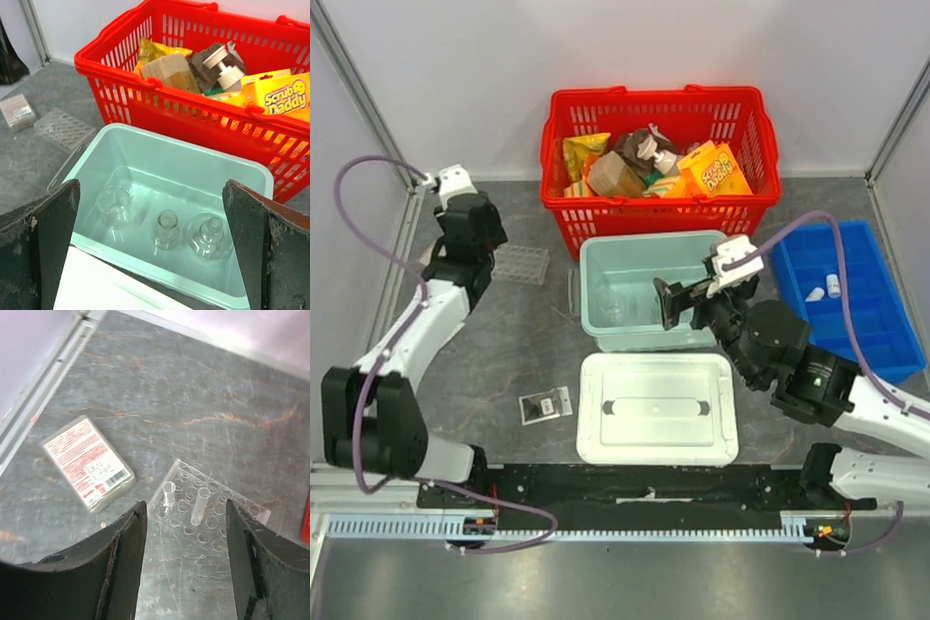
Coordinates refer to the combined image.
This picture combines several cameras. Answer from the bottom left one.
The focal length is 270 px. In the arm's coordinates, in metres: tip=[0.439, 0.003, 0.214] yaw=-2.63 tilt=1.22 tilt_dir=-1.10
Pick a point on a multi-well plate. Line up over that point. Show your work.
Multi-well plate: at (205, 515)
Where the gripper would land: (171, 544)
Gap right in the picture ≈ 0.043 m
Gap up in the picture ≈ 0.036 m
Picture right, in the arm's axes = (cos(yaw), sin(yaw)) = (cos(-2.63), sin(-2.63)) = (-0.872, -0.490)
Picture up, in the arm's axes = (-sin(yaw), cos(yaw)) = (0.490, -0.872)
Move = gap right · picture right + gap up · picture up = 0.043 · (-0.872, -0.490) + 0.036 · (0.490, -0.872) = (-0.020, -0.052) m
Goal = tip + move = (0.439, 0.003) + (-0.020, -0.052) = (0.419, -0.049) m
Distance to move = √((-0.020)² + (-0.052)²) = 0.056 m
Already lined up (within 0.02 m)? 0.056 ≥ 0.02, so no
